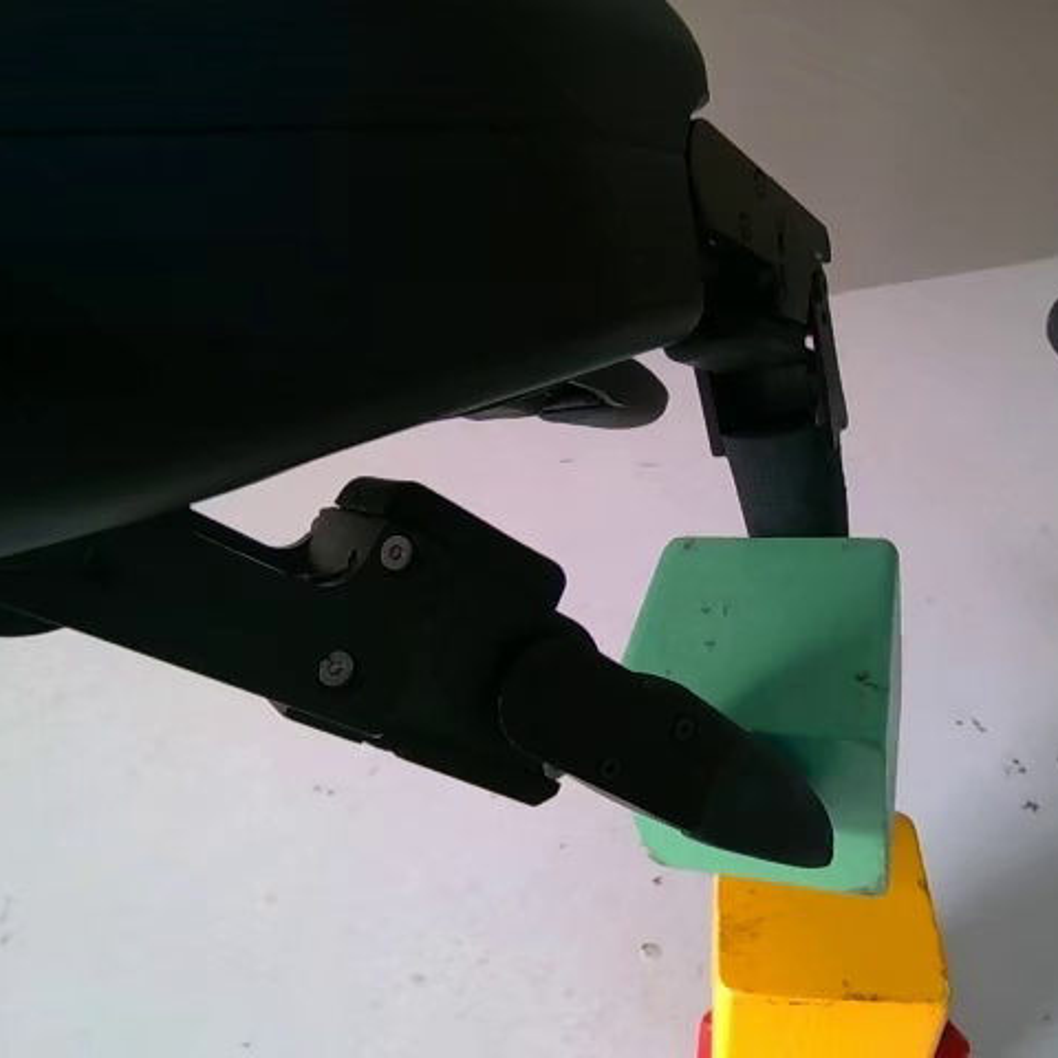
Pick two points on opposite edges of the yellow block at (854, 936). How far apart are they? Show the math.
Actual size ≈ 4.3 cm
Opposite edges: (715, 936), (940, 936)
Size in pixels = 940 − 715 = 225 px
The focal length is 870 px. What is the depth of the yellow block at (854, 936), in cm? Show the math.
Depth = focal length × actual size ÷ size in pixels = 870 × 4.3 ÷ 225 = 16.6 cm
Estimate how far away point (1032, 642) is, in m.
0.35
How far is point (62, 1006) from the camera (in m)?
0.26
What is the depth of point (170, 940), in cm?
27.9
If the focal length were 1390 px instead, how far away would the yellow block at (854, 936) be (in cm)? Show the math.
Depth = focal length × actual size ÷ size in pixels = 1390 × 4.3 ÷ 225 = 26.6 cm
